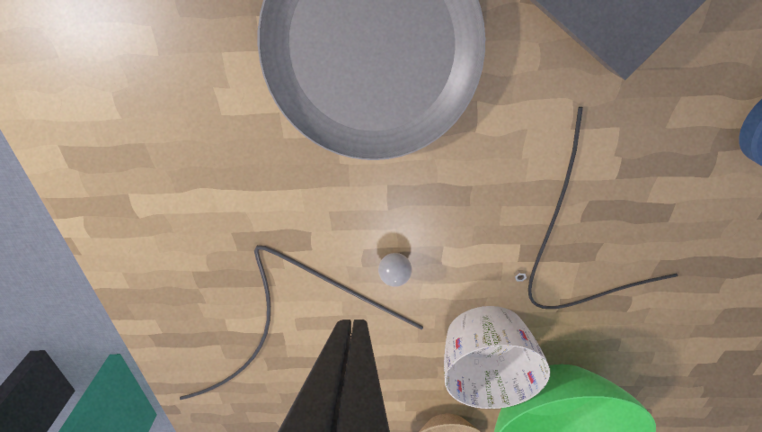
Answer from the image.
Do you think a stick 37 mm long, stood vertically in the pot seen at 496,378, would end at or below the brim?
yes
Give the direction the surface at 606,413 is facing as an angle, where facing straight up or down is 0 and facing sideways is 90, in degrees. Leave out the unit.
55
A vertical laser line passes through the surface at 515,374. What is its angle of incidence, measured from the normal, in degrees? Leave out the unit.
80
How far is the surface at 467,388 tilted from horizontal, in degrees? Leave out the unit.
83
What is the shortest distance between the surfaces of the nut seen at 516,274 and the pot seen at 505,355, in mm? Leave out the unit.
50
